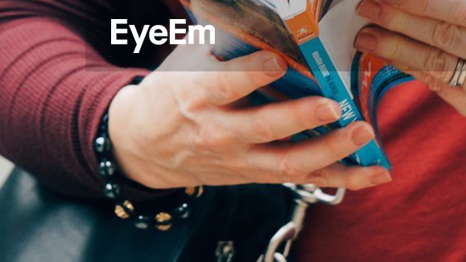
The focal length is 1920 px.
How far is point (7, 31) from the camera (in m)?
1.408
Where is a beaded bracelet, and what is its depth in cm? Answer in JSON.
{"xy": [118, 191], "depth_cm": 131.6}
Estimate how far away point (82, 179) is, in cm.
132.9
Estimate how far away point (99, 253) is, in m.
1.314
